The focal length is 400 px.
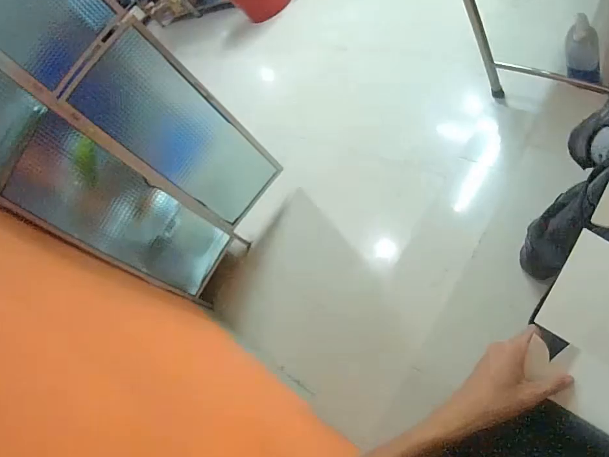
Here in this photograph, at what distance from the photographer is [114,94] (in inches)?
43.55

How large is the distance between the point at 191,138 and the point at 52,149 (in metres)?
0.51

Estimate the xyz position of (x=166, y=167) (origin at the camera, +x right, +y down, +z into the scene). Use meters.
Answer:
(-0.500, -0.221, 1.359)

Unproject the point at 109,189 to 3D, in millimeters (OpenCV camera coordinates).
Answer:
(-656, -142, 1210)

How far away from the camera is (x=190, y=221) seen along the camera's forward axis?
1488 millimetres

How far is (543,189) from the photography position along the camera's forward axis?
0.81 metres

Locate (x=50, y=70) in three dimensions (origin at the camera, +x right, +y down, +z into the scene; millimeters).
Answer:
(-798, -488, 960)

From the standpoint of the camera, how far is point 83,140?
3.589 ft

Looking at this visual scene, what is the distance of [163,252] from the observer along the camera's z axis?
143.9 cm

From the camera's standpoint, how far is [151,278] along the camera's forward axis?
1.41 meters

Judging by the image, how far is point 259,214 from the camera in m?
1.71

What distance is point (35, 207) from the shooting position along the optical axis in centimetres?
104.8

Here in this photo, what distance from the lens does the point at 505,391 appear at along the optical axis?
30.1 cm
